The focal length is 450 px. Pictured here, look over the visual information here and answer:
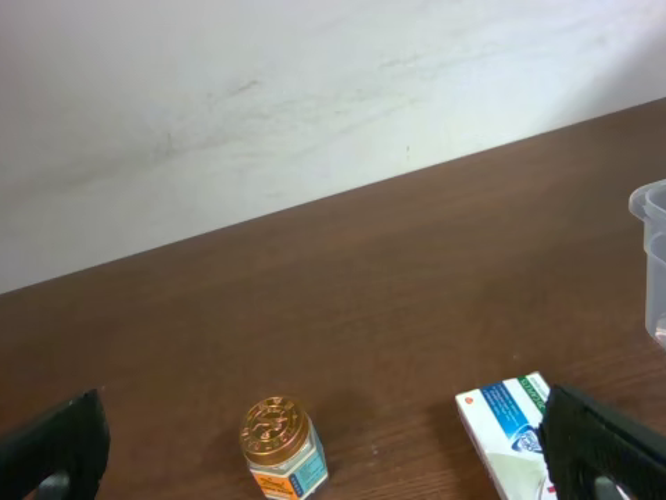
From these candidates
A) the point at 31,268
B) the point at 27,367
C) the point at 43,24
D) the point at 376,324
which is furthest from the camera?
the point at 31,268

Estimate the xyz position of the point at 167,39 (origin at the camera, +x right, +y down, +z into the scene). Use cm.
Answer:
(-19.1, -24.2, 51.4)

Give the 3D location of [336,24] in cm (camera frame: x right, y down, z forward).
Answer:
(0.4, -26.4, 52.7)

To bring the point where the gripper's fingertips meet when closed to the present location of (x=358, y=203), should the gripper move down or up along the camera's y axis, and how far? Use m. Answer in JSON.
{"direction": "up", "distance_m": 0.094}

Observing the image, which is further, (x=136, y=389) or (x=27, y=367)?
(x=27, y=367)

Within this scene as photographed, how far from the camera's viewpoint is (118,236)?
625mm

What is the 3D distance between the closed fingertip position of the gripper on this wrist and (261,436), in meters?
0.165

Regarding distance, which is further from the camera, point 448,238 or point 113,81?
point 113,81

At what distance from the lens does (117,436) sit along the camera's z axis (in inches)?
13.39

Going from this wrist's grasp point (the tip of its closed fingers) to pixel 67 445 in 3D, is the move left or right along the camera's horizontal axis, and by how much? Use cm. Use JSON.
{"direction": "left", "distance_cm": 4.6}

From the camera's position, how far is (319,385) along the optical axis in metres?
0.333

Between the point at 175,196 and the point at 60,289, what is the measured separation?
0.662 ft

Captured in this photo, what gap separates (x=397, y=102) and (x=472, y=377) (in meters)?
0.390

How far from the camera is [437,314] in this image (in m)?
0.365

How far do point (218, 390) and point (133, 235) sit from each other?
35.6cm

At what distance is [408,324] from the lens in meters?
0.364

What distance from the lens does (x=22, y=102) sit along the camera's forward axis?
0.528 m

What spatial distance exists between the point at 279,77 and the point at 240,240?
209mm

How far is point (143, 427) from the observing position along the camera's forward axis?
13.52 inches

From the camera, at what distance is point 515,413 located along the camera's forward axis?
24.2 centimetres

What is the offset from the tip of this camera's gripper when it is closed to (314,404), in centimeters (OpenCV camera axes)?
(-1.2, 7.6, 22.3)

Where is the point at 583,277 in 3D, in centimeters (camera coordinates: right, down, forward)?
(19.9, 2.1, 35.7)

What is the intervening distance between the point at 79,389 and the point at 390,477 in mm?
300

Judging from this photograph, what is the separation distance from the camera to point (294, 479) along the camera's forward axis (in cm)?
24.3

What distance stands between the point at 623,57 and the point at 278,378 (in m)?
0.594

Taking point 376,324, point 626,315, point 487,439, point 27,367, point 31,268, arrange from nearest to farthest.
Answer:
point 487,439
point 626,315
point 376,324
point 27,367
point 31,268

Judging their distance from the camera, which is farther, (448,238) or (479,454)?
(448,238)
